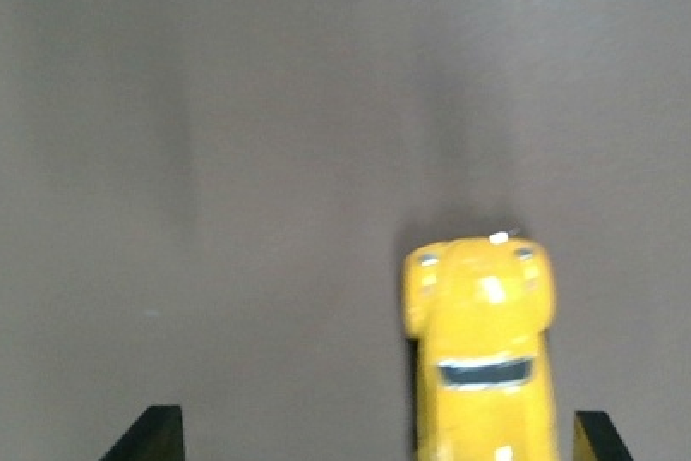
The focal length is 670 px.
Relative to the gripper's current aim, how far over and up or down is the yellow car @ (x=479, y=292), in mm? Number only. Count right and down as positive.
(27, -21)
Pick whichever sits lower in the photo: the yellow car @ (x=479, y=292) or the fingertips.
the fingertips
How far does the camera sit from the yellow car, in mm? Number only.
205
